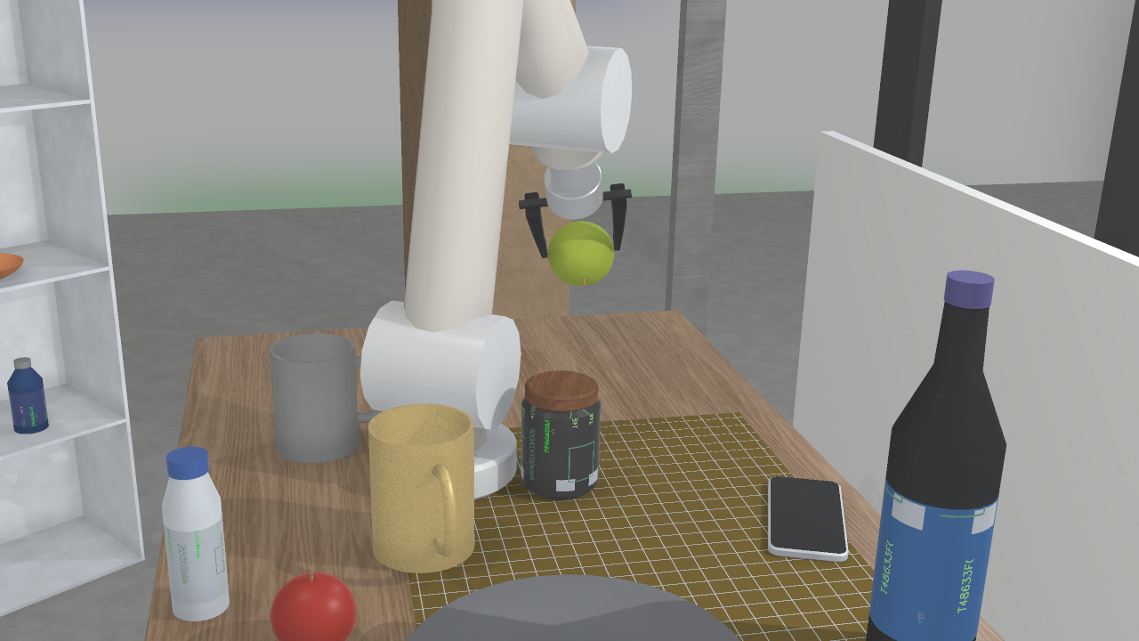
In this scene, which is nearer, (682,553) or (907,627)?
(907,627)

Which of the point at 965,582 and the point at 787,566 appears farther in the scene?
the point at 787,566

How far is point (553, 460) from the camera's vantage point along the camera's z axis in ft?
3.57

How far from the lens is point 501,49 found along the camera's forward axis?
3.491 feet

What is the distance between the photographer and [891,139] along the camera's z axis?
12.533 ft

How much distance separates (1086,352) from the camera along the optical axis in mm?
1096

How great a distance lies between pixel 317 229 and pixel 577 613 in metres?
4.26

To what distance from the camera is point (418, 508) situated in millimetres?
963

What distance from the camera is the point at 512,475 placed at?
1137mm

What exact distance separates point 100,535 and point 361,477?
165.5 cm

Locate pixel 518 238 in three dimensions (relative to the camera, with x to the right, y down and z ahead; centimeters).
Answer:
(-12.0, -19.4, 278.5)

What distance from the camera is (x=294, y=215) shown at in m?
5.21

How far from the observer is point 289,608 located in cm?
84.6

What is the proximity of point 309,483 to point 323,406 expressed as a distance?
77 mm

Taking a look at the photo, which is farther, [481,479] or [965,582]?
[481,479]

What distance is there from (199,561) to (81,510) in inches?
75.75

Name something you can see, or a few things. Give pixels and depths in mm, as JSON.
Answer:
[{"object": "jar", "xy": [561, 434], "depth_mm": 1080}, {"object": "mug", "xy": [422, 487], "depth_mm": 957}]

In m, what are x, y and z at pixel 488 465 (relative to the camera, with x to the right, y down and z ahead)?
(-0.075, 0.135, 1.101)
